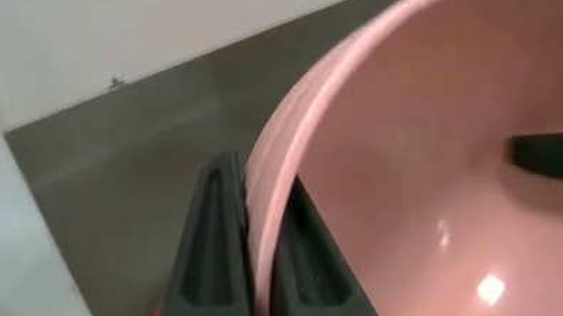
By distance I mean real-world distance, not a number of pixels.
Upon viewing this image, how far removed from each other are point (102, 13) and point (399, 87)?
0.097 m

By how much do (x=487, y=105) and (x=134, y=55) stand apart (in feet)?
0.405

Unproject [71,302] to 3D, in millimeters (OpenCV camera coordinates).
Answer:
(-79, 54, 162)

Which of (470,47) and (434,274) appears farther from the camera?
(434,274)

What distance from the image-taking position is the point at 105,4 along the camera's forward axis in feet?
0.464

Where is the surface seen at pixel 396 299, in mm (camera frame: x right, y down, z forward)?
(44, 55, 183)

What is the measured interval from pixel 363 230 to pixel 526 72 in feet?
0.242

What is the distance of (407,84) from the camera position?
15.9 cm

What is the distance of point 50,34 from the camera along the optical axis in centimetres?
13.4

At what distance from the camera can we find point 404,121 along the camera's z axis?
0.169 m

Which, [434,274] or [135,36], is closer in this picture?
[135,36]

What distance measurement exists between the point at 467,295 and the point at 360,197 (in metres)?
0.061

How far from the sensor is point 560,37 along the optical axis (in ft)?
0.508

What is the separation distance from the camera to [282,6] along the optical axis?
19.0 cm

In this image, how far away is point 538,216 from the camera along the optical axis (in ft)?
0.628

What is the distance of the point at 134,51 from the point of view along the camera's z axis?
15.5cm

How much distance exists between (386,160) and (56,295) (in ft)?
0.424

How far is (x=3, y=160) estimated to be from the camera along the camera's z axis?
0.132 meters

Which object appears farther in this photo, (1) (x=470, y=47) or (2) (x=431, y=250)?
(2) (x=431, y=250)

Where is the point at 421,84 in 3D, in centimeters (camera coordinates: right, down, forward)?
(4.5, -2.3, 16.2)

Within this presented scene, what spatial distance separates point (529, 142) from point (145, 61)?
0.459ft
